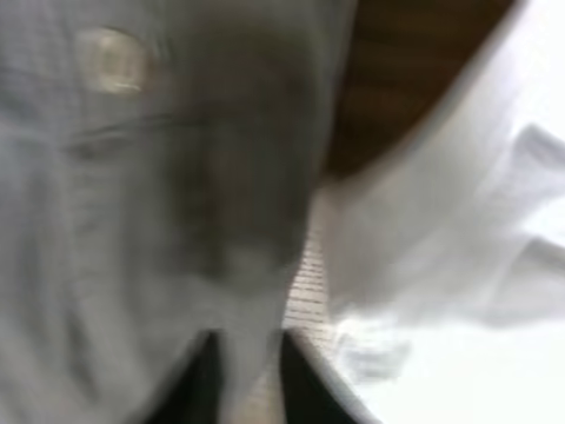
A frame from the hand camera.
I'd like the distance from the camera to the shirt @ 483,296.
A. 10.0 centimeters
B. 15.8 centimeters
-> B. 15.8 centimeters
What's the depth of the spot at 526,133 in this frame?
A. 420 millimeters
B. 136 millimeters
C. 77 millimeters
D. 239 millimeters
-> B. 136 millimeters
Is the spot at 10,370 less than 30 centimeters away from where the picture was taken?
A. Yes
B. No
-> A. Yes
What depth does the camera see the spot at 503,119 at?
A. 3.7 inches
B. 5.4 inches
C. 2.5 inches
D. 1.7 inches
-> B. 5.4 inches
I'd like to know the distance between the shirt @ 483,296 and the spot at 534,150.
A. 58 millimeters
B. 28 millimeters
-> A. 58 millimeters
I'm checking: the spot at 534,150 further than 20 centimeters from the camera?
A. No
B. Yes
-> A. No
